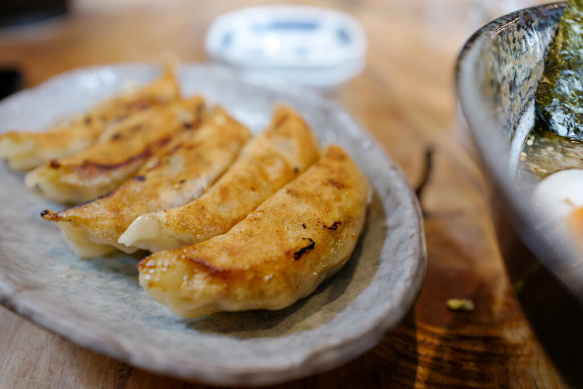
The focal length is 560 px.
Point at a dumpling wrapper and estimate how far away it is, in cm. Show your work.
Pixel: (269, 246)
Edge pixels: (162, 302), (370, 191)
Span in the image = √((370 − 162)² + (302 − 191)²) = 236 px
Actual span ≈ 7.2 cm
Distance = focal length × actual span ÷ span in the image = 560 × 7.2 ÷ 236 = 17.1 cm
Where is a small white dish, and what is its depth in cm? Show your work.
Pixel: (291, 44)
Edge pixels: (207, 33), (365, 52)
Span in the image = √((365 − 207)² + (52 − 33)²) = 159 px
Actual span ≈ 9.8 cm
Distance = focal length × actual span ÷ span in the image = 560 × 9.8 ÷ 159 = 34.5 cm
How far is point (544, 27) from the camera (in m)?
0.193
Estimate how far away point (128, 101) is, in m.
0.248
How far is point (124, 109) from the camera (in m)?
0.245
